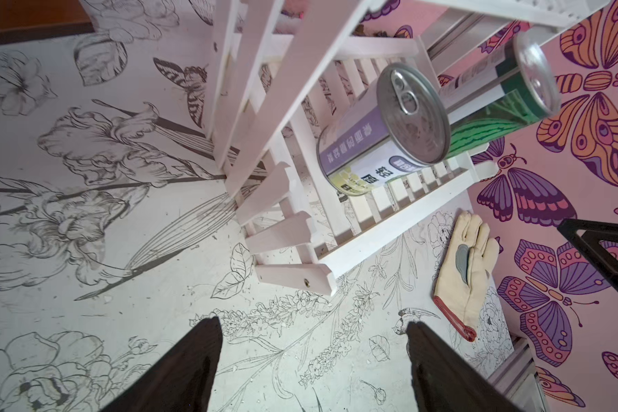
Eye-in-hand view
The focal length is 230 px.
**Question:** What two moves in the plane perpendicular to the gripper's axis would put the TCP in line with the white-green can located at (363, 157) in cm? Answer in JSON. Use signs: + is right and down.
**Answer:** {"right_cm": 3.6, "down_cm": -3.7}

